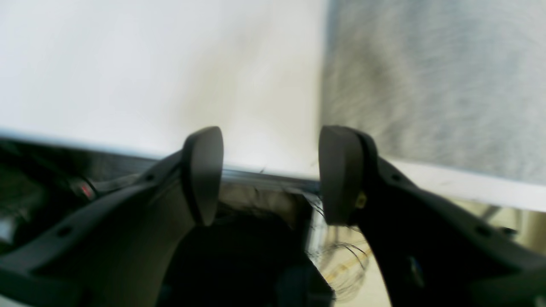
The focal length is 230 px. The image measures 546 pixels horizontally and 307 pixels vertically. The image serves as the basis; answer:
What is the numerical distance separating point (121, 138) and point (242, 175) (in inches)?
3.11

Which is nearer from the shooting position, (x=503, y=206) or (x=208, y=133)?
(x=208, y=133)

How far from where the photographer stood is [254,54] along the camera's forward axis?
154mm

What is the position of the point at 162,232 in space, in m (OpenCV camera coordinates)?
(-0.038, 0.025, 0.075)

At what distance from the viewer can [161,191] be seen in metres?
0.07

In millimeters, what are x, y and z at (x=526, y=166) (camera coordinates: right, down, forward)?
(217, 9, 198)

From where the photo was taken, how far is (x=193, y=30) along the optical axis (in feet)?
0.48

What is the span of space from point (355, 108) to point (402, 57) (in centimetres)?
5.4

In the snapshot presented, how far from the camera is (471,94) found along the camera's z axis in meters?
0.18

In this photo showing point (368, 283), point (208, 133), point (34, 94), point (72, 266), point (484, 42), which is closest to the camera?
point (72, 266)

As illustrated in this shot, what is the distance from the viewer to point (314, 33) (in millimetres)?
159

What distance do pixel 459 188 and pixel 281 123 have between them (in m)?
0.15

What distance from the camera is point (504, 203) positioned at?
19.4 cm

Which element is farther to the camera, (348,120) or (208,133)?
(348,120)

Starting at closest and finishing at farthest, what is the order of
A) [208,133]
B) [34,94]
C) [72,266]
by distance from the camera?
[72,266] → [208,133] → [34,94]

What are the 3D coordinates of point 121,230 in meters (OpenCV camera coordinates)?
(-0.041, 0.019, 0.060)

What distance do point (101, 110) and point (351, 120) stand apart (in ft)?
0.54

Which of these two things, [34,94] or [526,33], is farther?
[526,33]

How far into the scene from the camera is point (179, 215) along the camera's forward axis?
8.4 centimetres

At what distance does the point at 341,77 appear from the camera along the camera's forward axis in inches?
6.45

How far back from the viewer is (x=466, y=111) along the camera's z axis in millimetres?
184

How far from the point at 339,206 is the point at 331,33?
128mm
